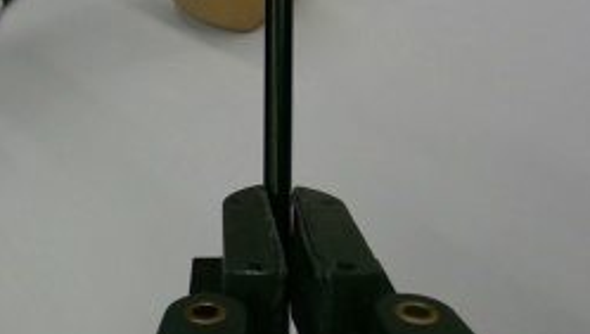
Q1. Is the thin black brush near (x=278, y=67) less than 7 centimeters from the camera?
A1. No

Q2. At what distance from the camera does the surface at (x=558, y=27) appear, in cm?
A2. 29.2 centimeters

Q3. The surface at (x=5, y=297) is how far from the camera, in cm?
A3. 20.9 centimeters

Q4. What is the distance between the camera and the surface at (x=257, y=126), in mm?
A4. 263 millimeters

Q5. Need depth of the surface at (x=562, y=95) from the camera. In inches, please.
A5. 10.2 inches

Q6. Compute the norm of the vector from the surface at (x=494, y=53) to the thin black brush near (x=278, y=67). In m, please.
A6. 0.225 meters

